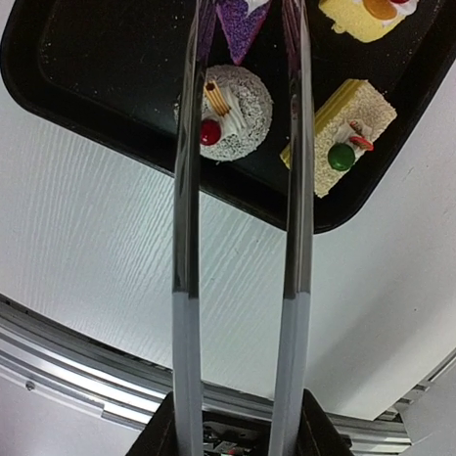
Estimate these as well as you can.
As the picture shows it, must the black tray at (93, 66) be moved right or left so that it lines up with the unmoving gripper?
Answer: right
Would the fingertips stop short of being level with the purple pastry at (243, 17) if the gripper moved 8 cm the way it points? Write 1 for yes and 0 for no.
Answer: 1
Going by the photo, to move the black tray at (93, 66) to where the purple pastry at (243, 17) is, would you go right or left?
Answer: right
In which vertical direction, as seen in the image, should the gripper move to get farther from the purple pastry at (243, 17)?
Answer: down
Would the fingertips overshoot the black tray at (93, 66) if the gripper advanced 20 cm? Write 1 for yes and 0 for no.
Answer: 1
